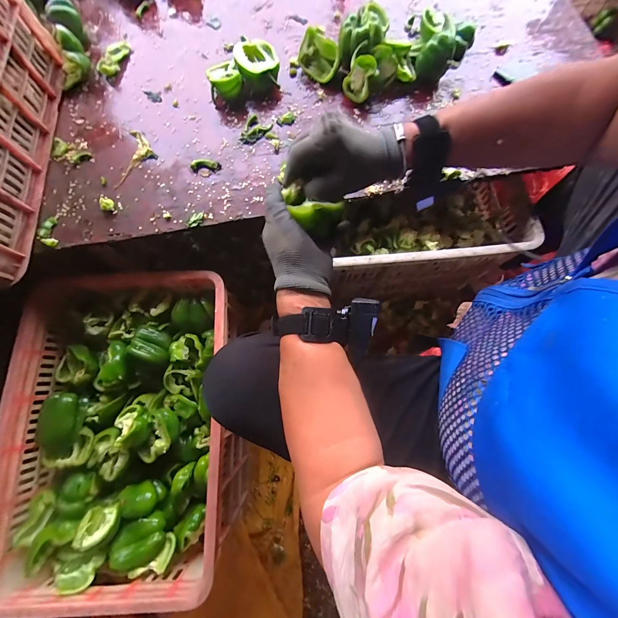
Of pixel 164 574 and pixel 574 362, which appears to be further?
pixel 164 574

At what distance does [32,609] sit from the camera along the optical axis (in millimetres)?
388

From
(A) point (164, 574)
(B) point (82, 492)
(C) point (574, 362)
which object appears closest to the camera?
(C) point (574, 362)

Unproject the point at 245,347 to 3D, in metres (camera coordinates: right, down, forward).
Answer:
(-0.079, 0.048, 0.348)

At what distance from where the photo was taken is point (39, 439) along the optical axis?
490 millimetres

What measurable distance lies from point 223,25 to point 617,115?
69.5cm

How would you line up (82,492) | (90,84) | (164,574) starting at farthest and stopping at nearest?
(90,84) > (82,492) > (164,574)

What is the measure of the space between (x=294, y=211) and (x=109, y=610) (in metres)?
0.592

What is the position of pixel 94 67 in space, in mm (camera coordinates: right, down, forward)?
(-414, -467, 541)

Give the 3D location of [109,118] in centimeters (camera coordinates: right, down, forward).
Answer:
(-37.1, -35.4, 51.9)

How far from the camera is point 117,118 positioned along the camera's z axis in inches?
20.45

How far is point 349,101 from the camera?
1.740 feet

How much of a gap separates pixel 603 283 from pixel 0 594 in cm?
79.6

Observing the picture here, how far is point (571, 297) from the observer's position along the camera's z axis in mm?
191

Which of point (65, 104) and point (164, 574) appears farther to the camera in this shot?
point (65, 104)

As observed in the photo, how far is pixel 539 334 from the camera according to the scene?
0.654 ft

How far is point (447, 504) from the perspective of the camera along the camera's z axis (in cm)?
16.1

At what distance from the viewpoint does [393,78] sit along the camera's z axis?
0.529 meters

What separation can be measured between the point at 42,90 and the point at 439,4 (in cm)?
82.3

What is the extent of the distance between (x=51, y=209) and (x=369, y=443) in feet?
1.989

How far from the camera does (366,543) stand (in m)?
0.163

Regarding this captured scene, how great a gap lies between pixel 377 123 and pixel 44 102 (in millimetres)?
597
